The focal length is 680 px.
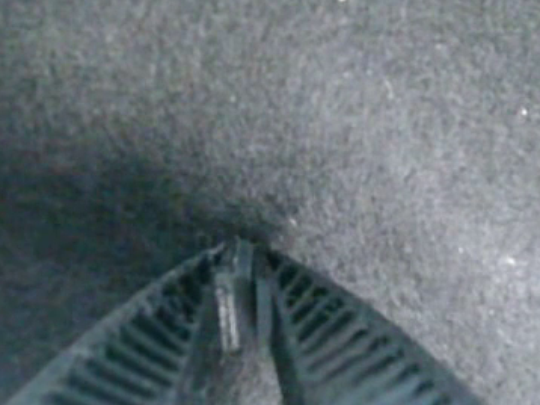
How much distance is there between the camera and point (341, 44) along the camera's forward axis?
0.408 feet

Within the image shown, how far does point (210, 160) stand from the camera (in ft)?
0.41

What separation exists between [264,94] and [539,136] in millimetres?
54

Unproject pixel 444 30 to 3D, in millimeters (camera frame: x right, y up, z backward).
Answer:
(33, 32, -127)

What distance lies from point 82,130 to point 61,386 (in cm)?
4.3

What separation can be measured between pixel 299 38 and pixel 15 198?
0.187 ft

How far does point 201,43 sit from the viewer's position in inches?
4.74

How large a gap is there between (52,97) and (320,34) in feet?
0.16

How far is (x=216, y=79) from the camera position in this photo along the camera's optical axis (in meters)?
0.12

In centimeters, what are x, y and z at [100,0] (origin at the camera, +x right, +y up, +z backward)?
(-2.9, 3.5, -11.7)

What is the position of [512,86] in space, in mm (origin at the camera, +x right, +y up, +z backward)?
(47, 22, -130)

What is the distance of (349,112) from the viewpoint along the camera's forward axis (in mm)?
126

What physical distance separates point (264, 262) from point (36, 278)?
0.129 feet

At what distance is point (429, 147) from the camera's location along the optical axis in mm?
129

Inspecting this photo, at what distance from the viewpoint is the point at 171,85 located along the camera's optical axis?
12.1cm

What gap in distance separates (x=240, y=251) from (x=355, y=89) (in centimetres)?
3.6

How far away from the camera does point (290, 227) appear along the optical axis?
12.7 cm

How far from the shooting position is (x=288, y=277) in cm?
12.0
